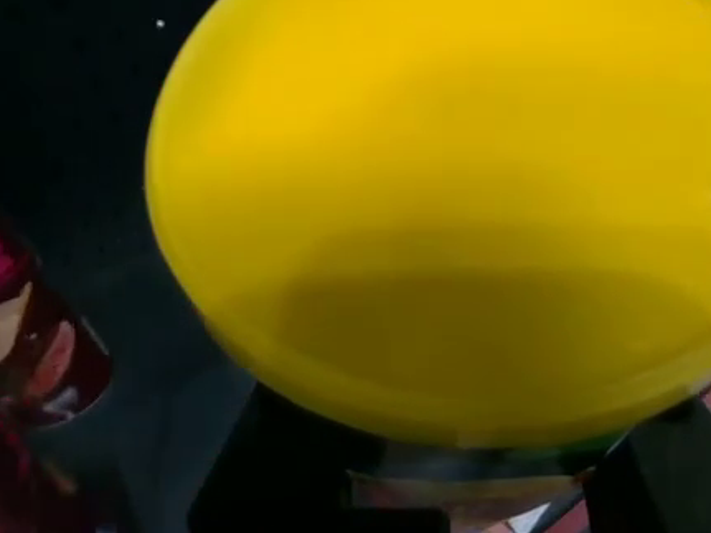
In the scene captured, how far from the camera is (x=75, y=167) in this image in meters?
0.413

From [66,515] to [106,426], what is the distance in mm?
126

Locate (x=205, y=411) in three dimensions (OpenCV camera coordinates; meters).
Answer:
(-0.091, 0.090, 0.340)

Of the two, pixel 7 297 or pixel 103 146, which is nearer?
pixel 7 297

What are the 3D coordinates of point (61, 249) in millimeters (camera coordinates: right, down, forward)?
(-222, -12, 435)

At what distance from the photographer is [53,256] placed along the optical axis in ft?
1.427

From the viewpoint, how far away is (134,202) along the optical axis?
444 millimetres

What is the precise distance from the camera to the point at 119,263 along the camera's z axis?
45.5 cm

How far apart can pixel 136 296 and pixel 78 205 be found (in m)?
0.080

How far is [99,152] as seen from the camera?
16.33 inches

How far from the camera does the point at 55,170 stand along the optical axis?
40.9 centimetres

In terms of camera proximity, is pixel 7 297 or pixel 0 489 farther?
pixel 7 297

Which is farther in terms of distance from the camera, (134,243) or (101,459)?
(134,243)

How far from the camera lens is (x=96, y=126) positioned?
1.328 ft

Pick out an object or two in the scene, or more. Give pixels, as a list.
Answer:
- yellow lid [490,203]

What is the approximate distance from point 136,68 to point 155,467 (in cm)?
26.9

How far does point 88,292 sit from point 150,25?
20.1cm

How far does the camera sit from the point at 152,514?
29.6 cm
